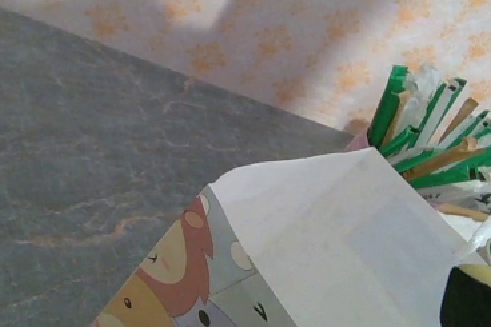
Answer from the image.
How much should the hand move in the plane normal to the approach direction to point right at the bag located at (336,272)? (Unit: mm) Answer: right: 51 / down: 61
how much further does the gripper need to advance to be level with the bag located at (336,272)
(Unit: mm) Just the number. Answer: 68
